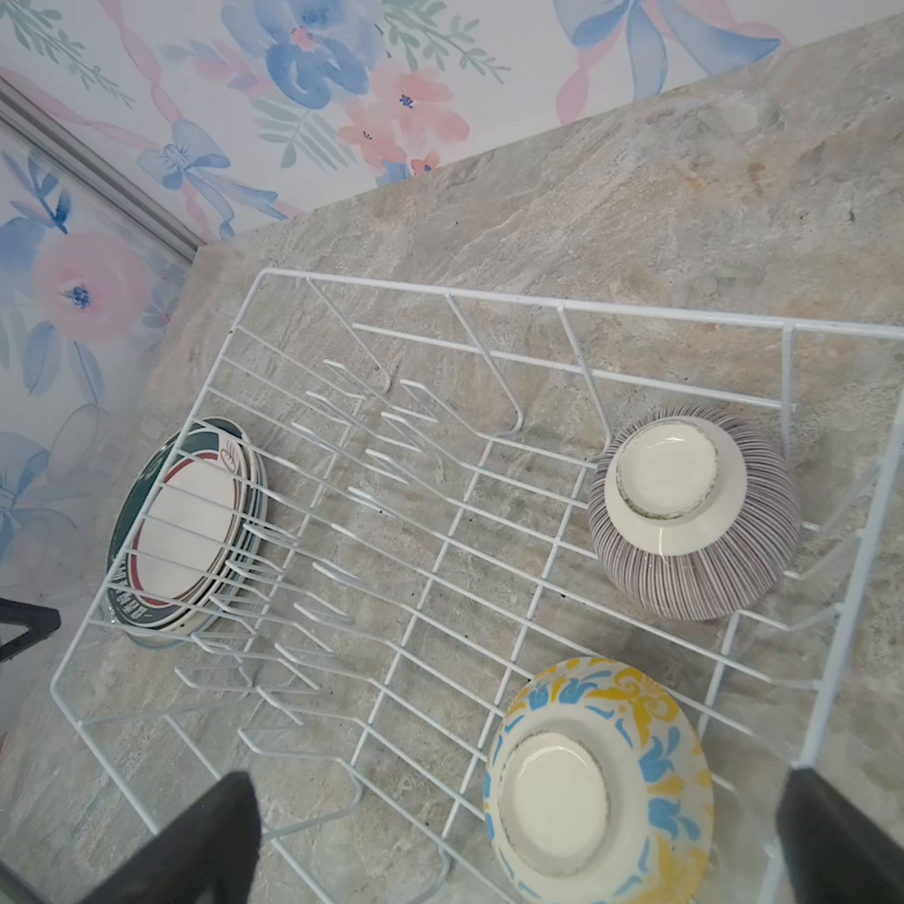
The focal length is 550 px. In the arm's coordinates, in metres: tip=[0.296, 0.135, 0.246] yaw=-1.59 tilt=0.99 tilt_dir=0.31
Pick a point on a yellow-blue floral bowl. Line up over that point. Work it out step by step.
Yellow-blue floral bowl: at (600, 796)
Going straight down, the gripper lands at: (701, 777)
Offset right in the image: about -0.035 m
Offset up in the image: about -0.006 m
Image right, in the arm's axes = (cos(yaw), sin(yaw)) = (cos(-1.59), sin(-1.59)) = (-0.019, -1.000)
Image up, in the arm's axes = (-sin(yaw), cos(yaw)) = (1.000, -0.019)
Move = offset right * image right + offset up * image up = -0.035 * (-0.019, -1.000) + (-0.006) * (1.000, -0.019) = (-0.005, 0.035) m
Target = tip + move = (0.296, 0.135) + (-0.005, 0.035) = (0.291, 0.170) m
Distance to move = sqrt((-0.005)^2 + 0.035^2) = 0.035 m
Lined up already (within 0.02 m)? 0.035 >= 0.02, so no
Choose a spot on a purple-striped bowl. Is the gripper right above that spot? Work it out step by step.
Purple-striped bowl: at (694, 516)
Going straight down, the gripper lands at: (701, 777)
Offset right in the image: about 0.019 m
Offset up in the image: about 0.102 m
Image right, in the arm's axes = (cos(yaw), sin(yaw)) = (cos(-1.59), sin(-1.59)) = (-0.019, -1.000)
Image up, in the arm's axes = (-sin(yaw), cos(yaw)) = (1.000, -0.019)
Move = offset right * image right + offset up * image up = 0.019 * (-0.019, -1.000) + 0.102 * (1.000, -0.019) = (0.102, -0.021) m
Target = tip + move = (0.296, 0.135) + (0.102, -0.021) = (0.398, 0.114) m
Distance to move = sqrt(0.102^2 + (-0.021)^2) = 0.104 m
Lined up (within 0.02 m)? 0.104 >= 0.02, so no
